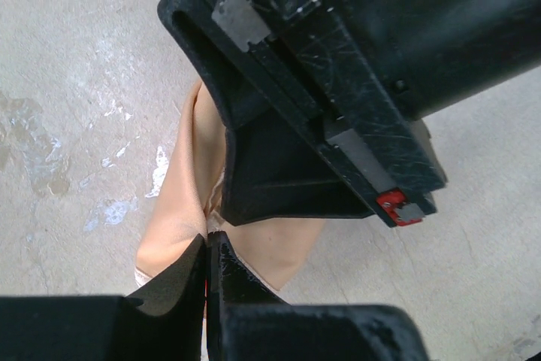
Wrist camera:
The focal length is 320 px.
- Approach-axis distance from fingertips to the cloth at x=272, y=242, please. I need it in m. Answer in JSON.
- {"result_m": 0.015}
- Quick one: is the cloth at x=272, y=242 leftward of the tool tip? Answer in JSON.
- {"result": false}
